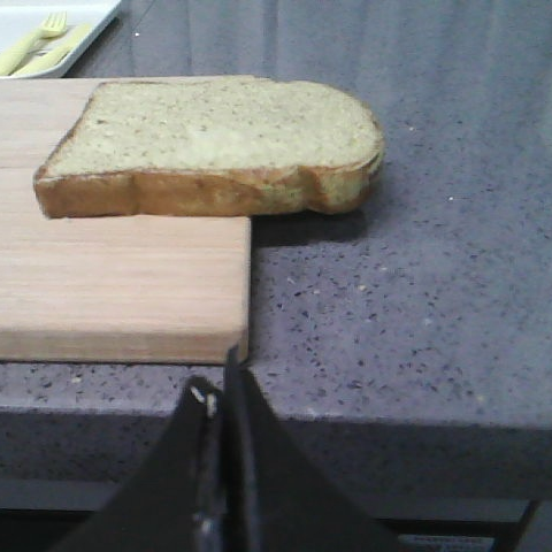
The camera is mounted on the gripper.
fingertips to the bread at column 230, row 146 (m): 0.152
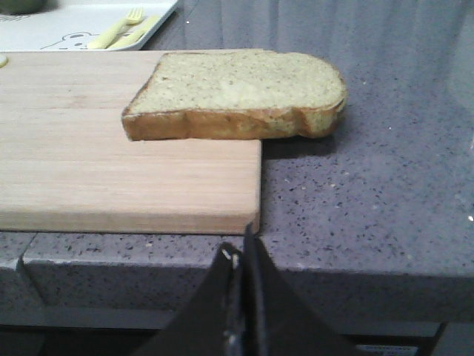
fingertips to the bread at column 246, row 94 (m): 0.152
